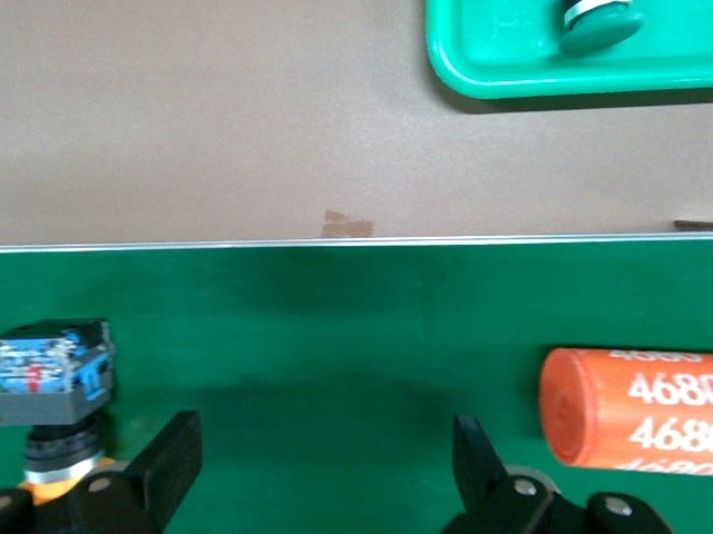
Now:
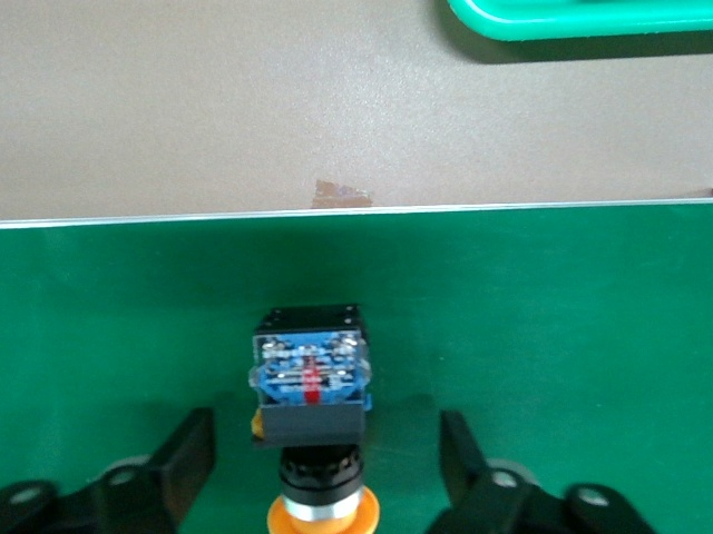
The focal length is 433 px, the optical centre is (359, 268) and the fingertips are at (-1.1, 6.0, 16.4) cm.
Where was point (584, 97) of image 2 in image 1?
[557, 142]
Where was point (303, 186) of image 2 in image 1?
[315, 215]
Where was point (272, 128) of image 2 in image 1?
[289, 167]
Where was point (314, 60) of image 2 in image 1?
[325, 111]
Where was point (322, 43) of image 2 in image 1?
[332, 98]
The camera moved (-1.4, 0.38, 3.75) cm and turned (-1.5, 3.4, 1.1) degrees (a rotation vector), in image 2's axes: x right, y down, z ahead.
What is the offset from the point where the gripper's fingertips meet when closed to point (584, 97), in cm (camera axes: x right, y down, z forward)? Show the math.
Same point in image 1: (557, 142)
Lens distortion: small
Corrected for the turn = (557, 142) rotated by (1.5, -3.4, -1.1) degrees = (526, 129)
Parallax in x = 526 − 584 = -58 px
Pixels from centre = 526 − 359 = 167 px
Depth = (focal length × move right − pixels from centre × move ahead) ÷ parallax = (433 × (-1.4) − 167 × 3.75) ÷ (-58) = (-606.2 − 626.25) ÷ (-58) = -1232.45 ÷ (-58) = 21.2 cm
Right of the camera ≈ 11.2 cm
Down from the camera ≈ -8.5 cm
From the fingertips = (right, down, depth) − fingertips = (11.2, -8.5, 21.2) − (-1.1, 6.0, 16.4) = (12.3, -14.5, 4.8) cm
Between the fingers? no
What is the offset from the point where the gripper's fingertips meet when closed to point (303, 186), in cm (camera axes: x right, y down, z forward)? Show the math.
Same point in image 1: (315, 215)
Lens distortion: small
Corrected for the turn = (315, 215) rotated by (1.5, -3.4, -1.1) degrees = (288, 204)
Parallax in y = 204 − 186 = 18 px
Pixels from centre = 204 − 268 = -64 px
Depth = (focal length × move down − pixels from centre × move ahead) ÷ parallax = (433 × 0.38 − (-64) × 3.75) ÷ 18 = (164.54 − (-240)) ÷ 18 = 404.54 ÷ 18 = 22.5 cm
Right of the camera = (x − centre x) × depth ÷ focal length = (303 − 359) × 22.5 ÷ 433 = -2.9 cm
Down from the camera = (y − centre y) × depth ÷ focal length = (186 − 268) × 22.5 ÷ 433 = -4.3 cm
From the fingertips = (right, down, depth) − fingertips = (-2.9, -4.3, 22.5) − (-1.1, 6.0, 16.4) = (-1.8, -10.3, 6.1) cm
Between the fingers? no
